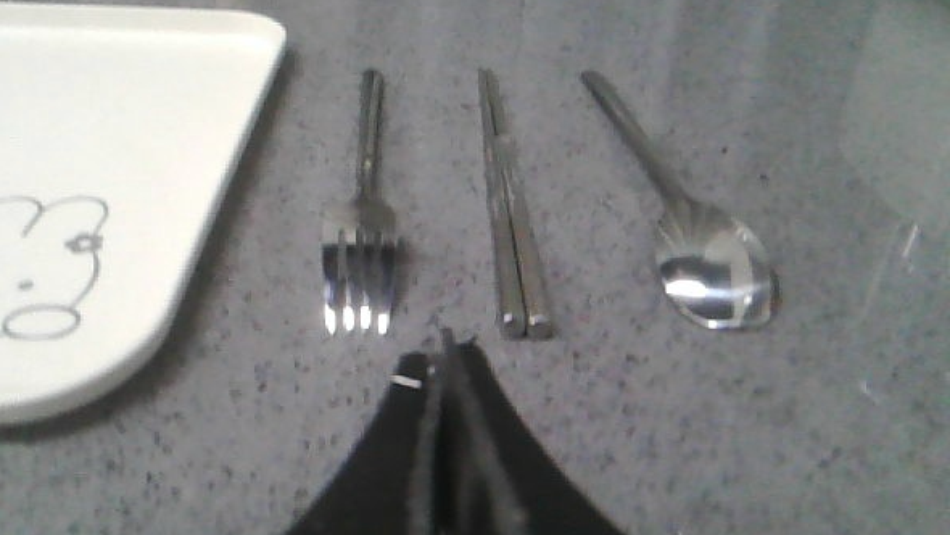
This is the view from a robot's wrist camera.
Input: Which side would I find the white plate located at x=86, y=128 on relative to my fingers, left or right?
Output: Left
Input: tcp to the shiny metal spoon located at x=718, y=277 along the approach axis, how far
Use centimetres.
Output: 12.6 centimetres
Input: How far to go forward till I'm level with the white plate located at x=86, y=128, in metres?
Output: 0.214 metres
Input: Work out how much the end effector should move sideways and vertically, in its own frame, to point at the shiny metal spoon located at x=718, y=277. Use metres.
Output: 0.086 metres right, 0.040 metres down
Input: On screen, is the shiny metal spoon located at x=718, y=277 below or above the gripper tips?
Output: Above
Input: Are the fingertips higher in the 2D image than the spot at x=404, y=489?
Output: Yes
